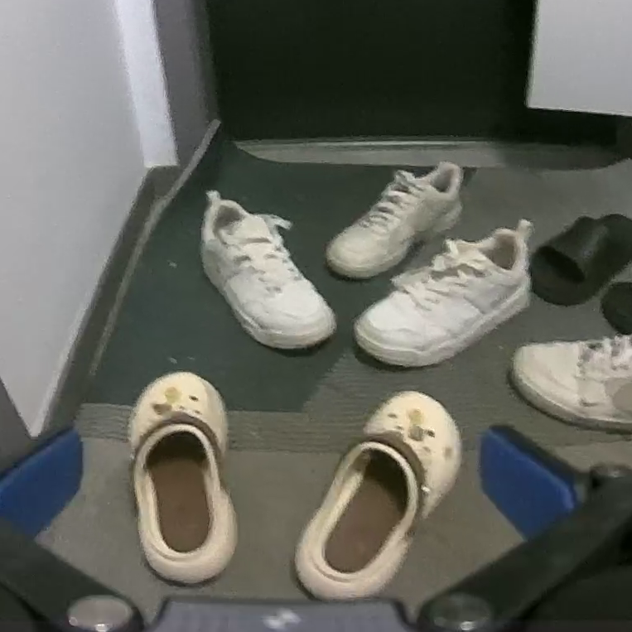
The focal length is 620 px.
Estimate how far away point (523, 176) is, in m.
1.163
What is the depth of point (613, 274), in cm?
90.6
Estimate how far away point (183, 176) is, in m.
1.074
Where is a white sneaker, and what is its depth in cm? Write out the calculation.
Pixel: (444, 305)
Endpoints: (429, 261), (480, 336)
Size in pixels = √((480 − 429)² + (336 − 261)²) = 91 px
Actual size ≈ 12.5 cm
Distance from the camera = focal length × actual size ÷ size in pixels = 620 × 12.5 ÷ 91 = 85.2 cm
